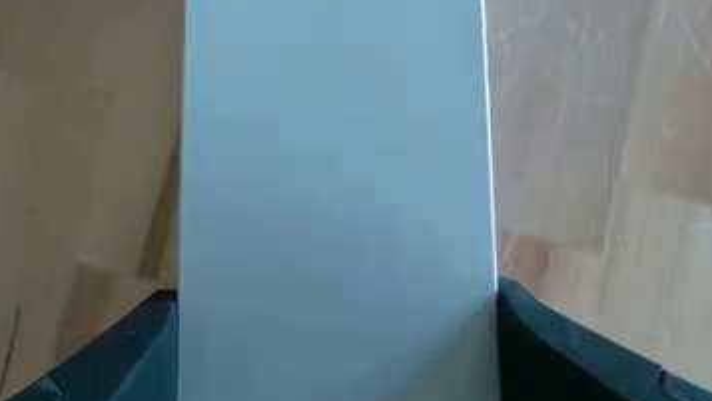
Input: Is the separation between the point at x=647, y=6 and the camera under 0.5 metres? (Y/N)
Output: Y
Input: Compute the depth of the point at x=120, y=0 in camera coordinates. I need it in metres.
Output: 0.157 metres or so.
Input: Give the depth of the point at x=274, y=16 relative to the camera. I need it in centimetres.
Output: 10.1 centimetres, roughly.
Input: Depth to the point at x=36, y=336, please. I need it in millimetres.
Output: Looks like 147 millimetres.
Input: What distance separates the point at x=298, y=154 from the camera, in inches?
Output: Looks like 3.8 inches.
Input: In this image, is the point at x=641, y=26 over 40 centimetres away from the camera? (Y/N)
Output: N
